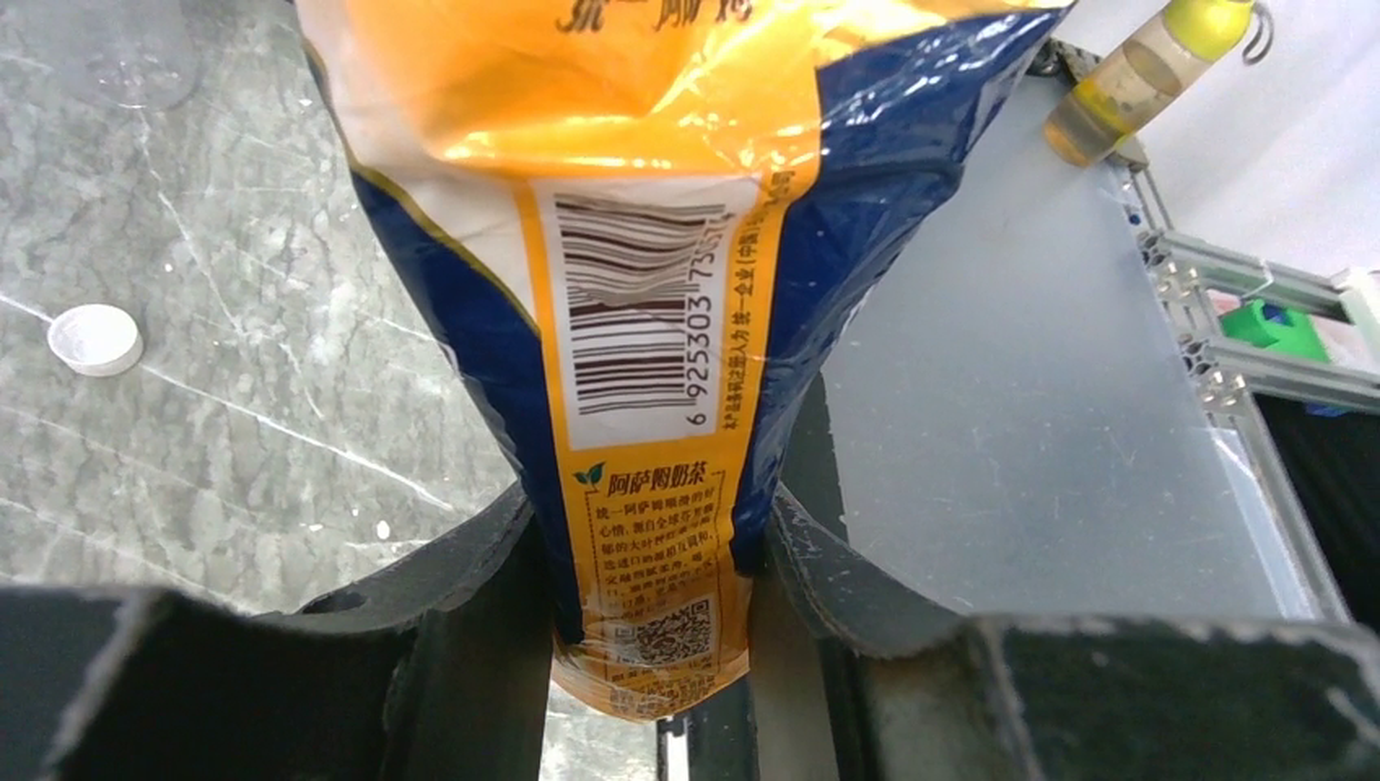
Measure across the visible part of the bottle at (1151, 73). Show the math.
Actual span ≈ 6.9 cm
Edges: (1125, 42), (1174, 99)
Apparent span = sqrt((1174 - 1125)^2 + (99 - 42)^2) = 75 px
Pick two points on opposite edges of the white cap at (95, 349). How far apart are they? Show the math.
Actual span ≈ 3.2 cm
Edges: (95, 305), (95, 375)
Apparent span = 375 - 305 = 70 px
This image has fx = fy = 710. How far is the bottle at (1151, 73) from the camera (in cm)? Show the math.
Distance = focal length * actual span / apparent span = 710 * 6.9 / 75 = 65.3 cm
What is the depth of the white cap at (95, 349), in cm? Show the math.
Distance = focal length * actual span / apparent span = 710 * 3.2 / 70 = 32.5 cm
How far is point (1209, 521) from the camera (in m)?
0.55
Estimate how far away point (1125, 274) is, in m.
0.65
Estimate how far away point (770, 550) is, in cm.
10.0
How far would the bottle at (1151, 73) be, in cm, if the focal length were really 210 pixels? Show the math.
Distance = focal length * actual span / apparent span = 210 * 6.9 / 75 = 19.3 cm
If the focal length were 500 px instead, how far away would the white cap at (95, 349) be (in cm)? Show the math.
Distance = focal length * actual span / apparent span = 500 * 3.2 / 70 = 22.9 cm
